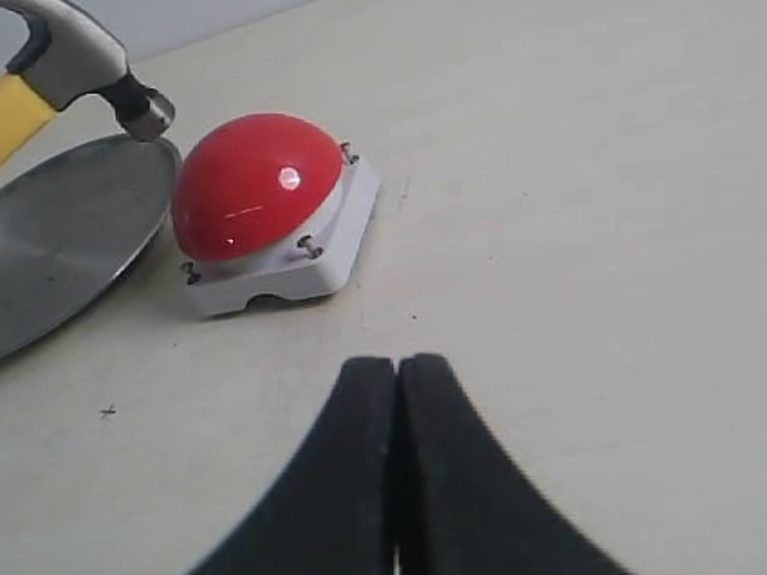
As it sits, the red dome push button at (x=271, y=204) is 7.3 centimetres tall.
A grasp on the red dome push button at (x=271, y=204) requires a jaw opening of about 10.2 centimetres.
